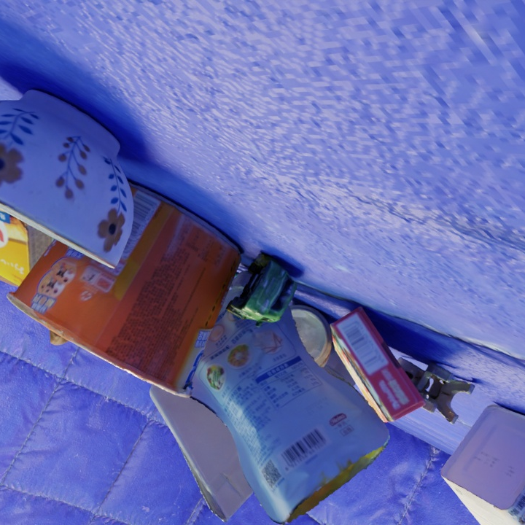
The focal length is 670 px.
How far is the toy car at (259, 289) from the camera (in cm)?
47.3
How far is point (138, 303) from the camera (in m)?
0.434
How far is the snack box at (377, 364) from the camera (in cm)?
50.1
